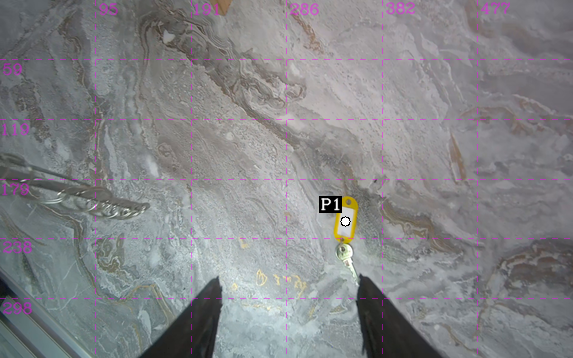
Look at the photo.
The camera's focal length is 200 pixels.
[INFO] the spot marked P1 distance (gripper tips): 5.7 in
